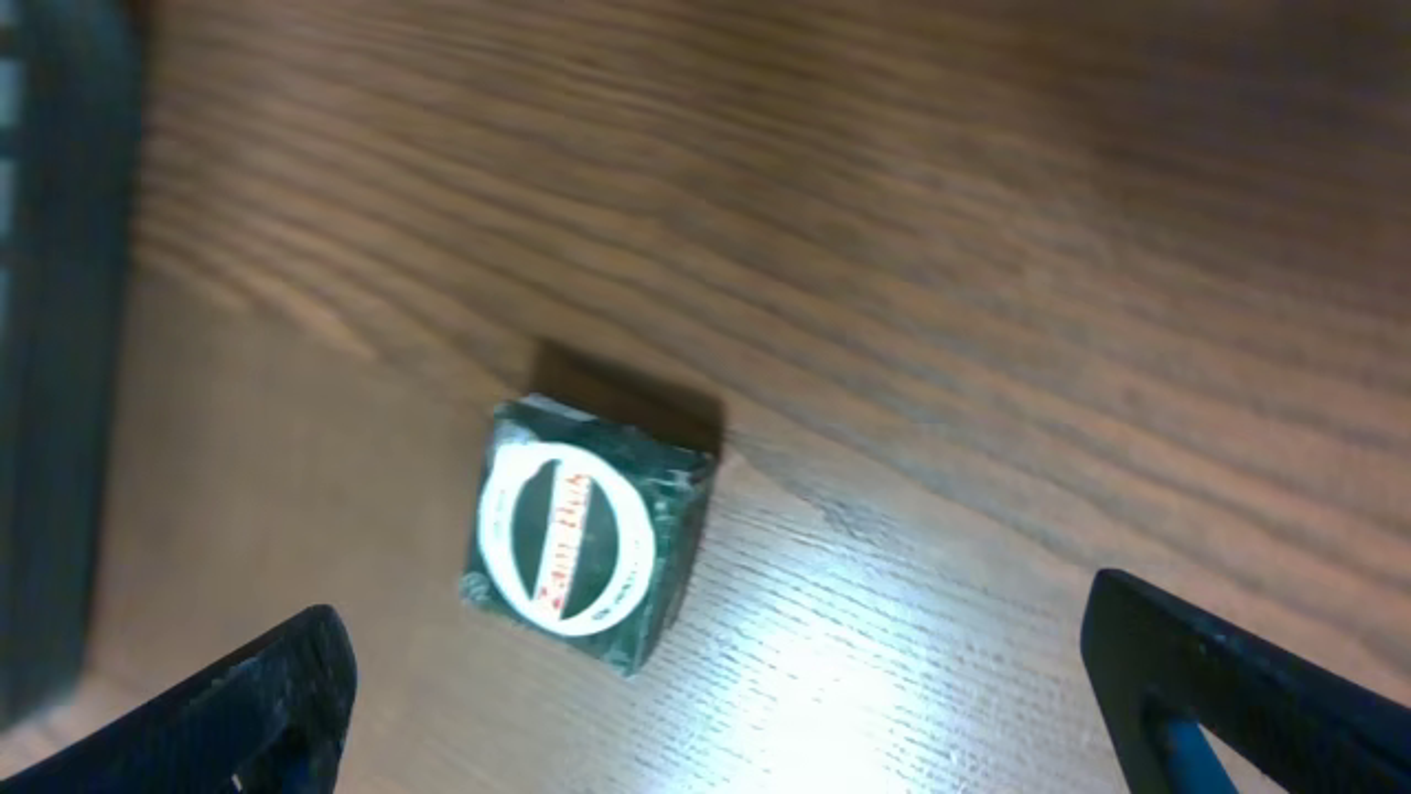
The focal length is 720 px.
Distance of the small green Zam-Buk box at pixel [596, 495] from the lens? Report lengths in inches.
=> I'd estimate 7.7 inches.
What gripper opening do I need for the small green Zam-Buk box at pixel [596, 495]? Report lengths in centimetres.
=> I'd put it at 6.3 centimetres.
